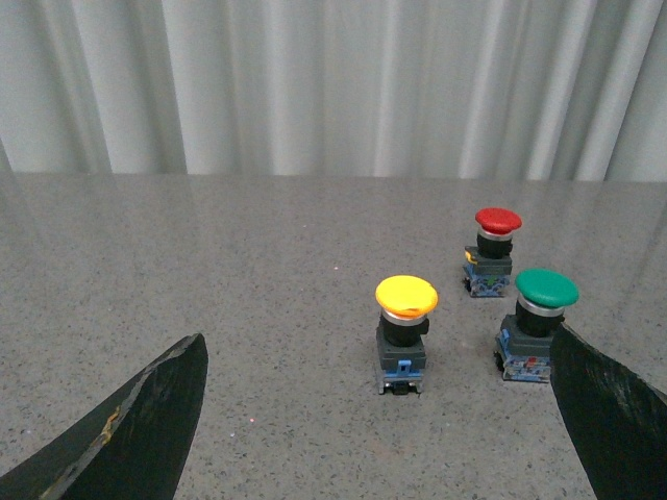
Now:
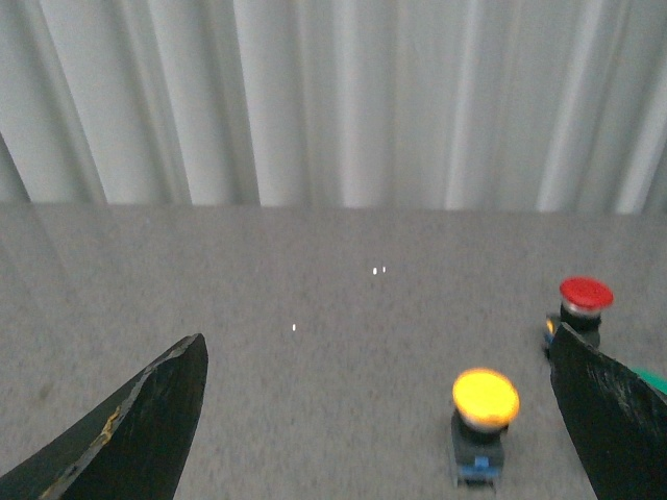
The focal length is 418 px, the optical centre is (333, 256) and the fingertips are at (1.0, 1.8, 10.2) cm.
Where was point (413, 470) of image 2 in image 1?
[340, 384]
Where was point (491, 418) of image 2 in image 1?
[412, 312]
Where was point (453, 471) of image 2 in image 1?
[380, 381]
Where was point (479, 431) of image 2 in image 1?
[401, 326]
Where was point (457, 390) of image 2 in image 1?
[379, 291]
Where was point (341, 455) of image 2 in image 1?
[268, 377]
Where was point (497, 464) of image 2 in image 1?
[420, 367]
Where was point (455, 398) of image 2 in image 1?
[378, 298]
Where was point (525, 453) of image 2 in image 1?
[446, 364]
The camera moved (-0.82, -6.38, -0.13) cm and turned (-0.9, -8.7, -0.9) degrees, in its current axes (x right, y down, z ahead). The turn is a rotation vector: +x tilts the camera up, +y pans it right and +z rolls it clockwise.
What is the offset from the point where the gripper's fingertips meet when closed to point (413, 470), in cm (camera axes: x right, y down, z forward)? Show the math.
In image 1: (340, 384)
Lens distortion: small
With the camera's turn undone = (340, 384) rotated by (0.9, 8.7, 0.9) degrees = (402, 379)
Disparity in y = 379 − 470 = -91 px
Pixels from centre = 379 − 256 = 123 px
Depth = (focal length × move down − pixels from centre × move ahead) ÷ disparity = (418 × (-6.38) − 123 × (-0.13)) ÷ (-91) = (-2666.84 − (-15.99)) ÷ (-91) = -2650.85 ÷ (-91) = 29.1 cm
Right of the camera ≈ 5.6 cm
Down from the camera ≈ 15.1 cm
From the fingertips = (right, down, depth) − fingertips = (5.6, 15.1, 29.1) − (1.0, 1.8, 10.2) = (4.6, 13.3, 18.9) cm
Between the fingers? no
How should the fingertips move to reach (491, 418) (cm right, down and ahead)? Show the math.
In image 1: (412, 312)
Lens distortion: small
With the camera's turn undone = (412, 312) rotated by (0.9, 8.7, 0.9) degrees = (479, 309)
Disparity in y = 309 − 418 = -109 px
Pixels from centre = 309 − 256 = 53 px
Depth = (focal length × move down − pixels from centre × move ahead) ÷ disparity = (418 × (-6.38) − 53 × (-0.13)) ÷ (-109) = (-2666.84 − (-6.89)) ÷ (-109) = -2659.95 ÷ (-109) = 24.4 cm
Right of the camera ≈ 9.3 cm
Down from the camera ≈ 9.6 cm
From the fingertips = (right, down, depth) − fingertips = (9.3, 9.6, 24.4) − (1.0, 1.8, 10.2) = (8.3, 7.8, 14.2) cm
Between the fingers? no
